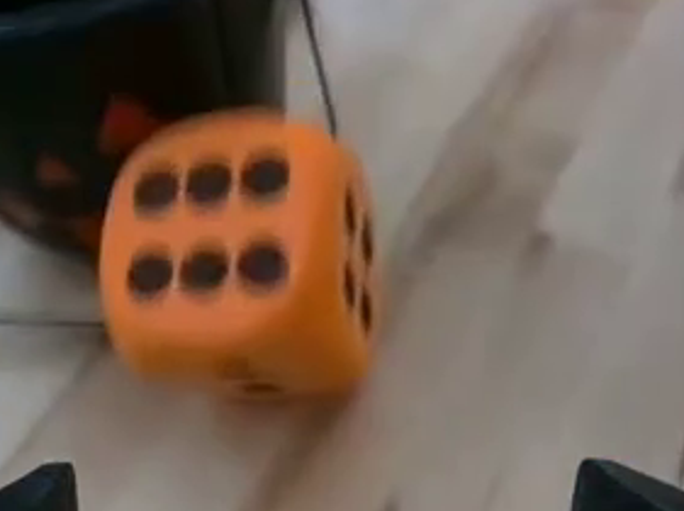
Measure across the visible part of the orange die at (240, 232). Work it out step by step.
Physical span ≈ 8.8 cm
Opposite edges: (226, 383), (253, 111)
Apparent span = √((253 - 226)² + (383 - 111)²) = 273 px
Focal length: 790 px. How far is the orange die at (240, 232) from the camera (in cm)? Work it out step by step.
Distance = focal length × physical span / apparent span = 790 × 8.8 / 273 = 25.5 cm
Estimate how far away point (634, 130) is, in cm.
37.3
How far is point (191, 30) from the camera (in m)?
0.27
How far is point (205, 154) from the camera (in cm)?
25.6
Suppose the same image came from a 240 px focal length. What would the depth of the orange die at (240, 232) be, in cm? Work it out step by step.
Distance = focal length × physical span / apparent span = 240 × 8.8 / 273 = 7.7 cm
